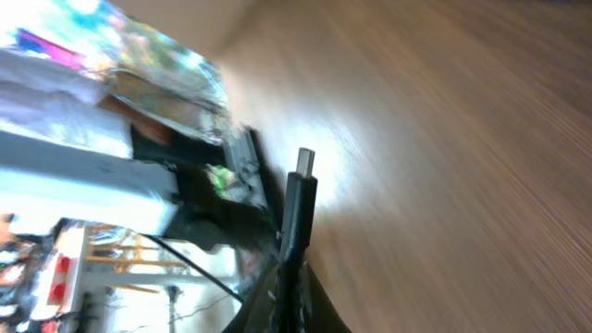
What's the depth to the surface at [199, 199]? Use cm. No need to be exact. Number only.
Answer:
32
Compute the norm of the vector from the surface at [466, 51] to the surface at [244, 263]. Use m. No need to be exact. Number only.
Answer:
0.37
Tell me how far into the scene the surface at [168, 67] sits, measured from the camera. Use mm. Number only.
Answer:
2628
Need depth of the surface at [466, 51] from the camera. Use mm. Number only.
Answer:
308
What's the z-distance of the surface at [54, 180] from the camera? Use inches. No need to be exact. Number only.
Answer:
10
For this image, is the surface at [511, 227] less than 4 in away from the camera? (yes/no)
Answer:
No.
